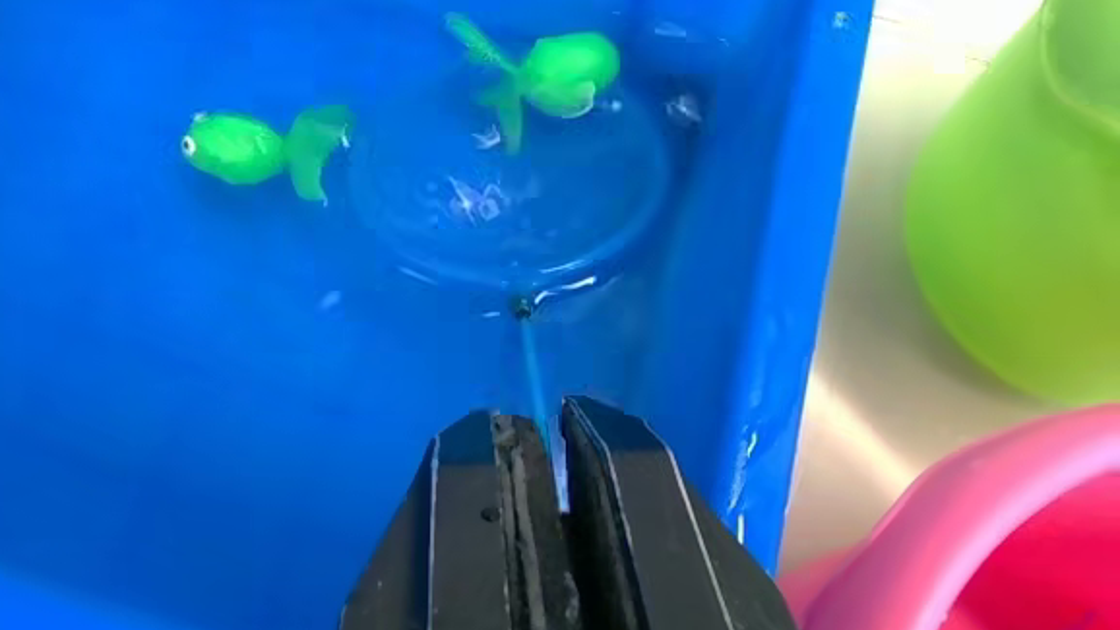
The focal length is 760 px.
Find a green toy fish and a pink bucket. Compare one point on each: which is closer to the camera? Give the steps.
Green toy fish: pixel (239, 150), depth: about 16.8 cm
Pink bucket: pixel (911, 586), depth: about 9.4 cm
Compare the depths: 9.4 < 16.8
Closer to the camera: pink bucket
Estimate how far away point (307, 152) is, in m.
0.177
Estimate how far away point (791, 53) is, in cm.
13.0
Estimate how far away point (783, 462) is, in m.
0.100
